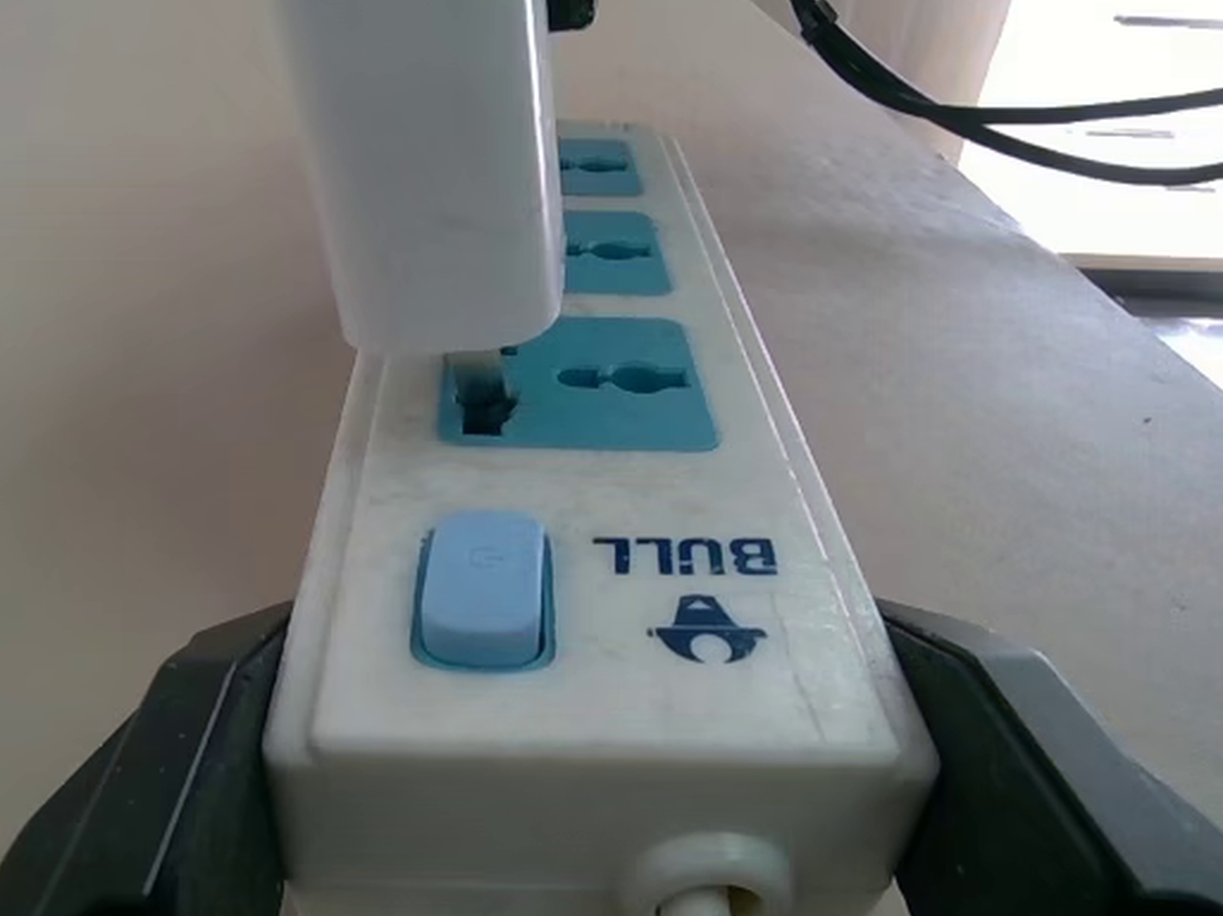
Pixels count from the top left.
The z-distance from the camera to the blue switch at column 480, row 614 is 3 in.
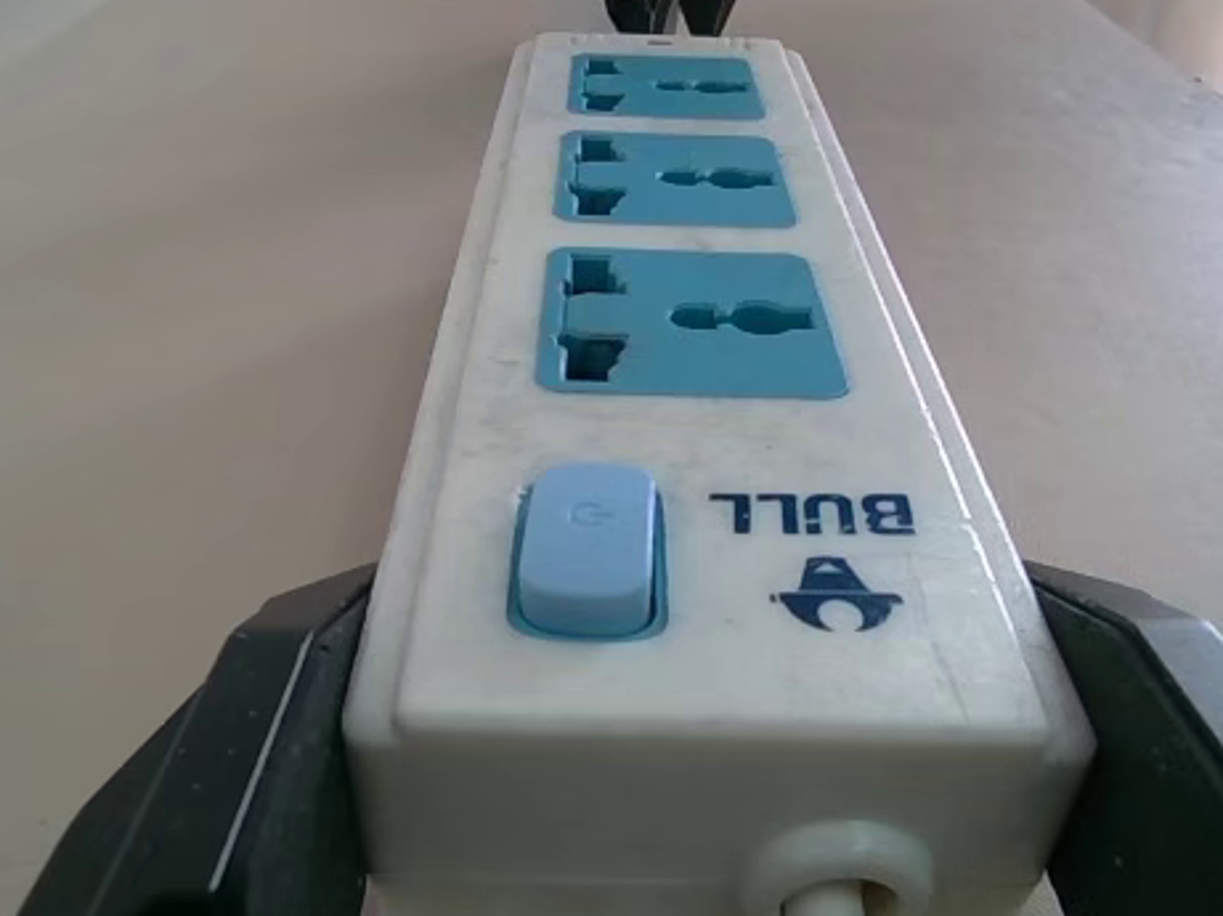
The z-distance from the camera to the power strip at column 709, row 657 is 3 in.
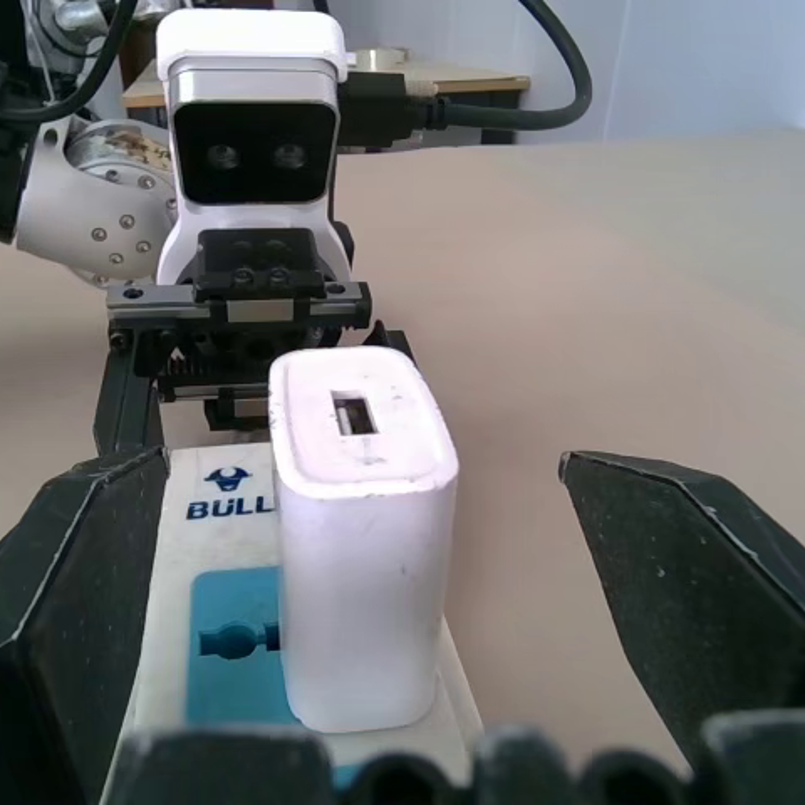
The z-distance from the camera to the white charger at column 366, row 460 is 4 in.
